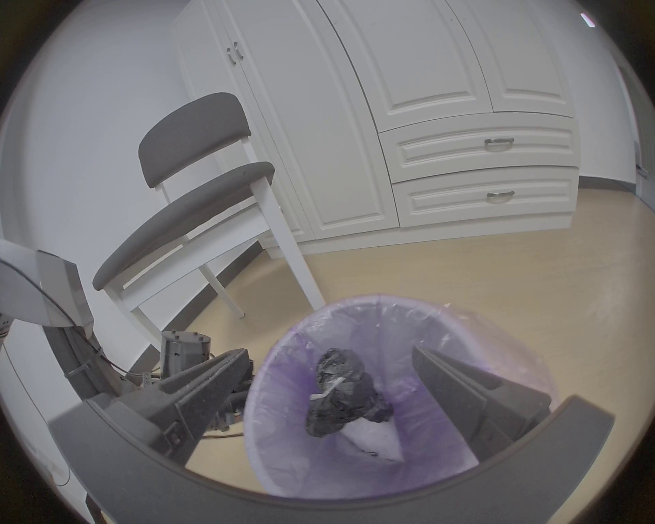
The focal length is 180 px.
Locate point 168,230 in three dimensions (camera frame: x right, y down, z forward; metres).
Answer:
(-0.207, -0.042, 0.179)

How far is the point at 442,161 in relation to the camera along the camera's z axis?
1.553 feet

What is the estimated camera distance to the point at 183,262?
0.219 meters

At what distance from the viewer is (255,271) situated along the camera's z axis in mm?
1040

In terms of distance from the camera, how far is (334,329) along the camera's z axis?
22.0cm

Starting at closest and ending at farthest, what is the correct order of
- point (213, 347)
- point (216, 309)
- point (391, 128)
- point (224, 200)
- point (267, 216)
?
point (224, 200)
point (267, 216)
point (391, 128)
point (213, 347)
point (216, 309)

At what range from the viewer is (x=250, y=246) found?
1225 mm

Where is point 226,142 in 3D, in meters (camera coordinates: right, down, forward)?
(-0.316, -0.375, 0.439)

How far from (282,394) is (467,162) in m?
0.748

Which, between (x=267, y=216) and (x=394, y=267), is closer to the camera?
(x=267, y=216)

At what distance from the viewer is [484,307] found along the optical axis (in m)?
0.352

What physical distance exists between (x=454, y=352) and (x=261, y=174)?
11.40 inches

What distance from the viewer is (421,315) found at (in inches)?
6.69

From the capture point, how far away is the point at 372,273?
64.6cm

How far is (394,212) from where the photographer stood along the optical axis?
655 millimetres

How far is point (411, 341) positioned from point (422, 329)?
0.066ft

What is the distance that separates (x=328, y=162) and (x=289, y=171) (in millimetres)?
182

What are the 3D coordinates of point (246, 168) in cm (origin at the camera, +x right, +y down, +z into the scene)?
(-10.2, -11.9, 19.5)

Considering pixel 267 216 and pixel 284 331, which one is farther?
pixel 284 331

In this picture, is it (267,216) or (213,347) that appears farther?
(213,347)

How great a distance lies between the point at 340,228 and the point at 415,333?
0.664 m

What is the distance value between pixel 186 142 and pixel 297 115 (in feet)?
1.317

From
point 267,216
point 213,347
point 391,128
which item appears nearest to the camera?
point 267,216
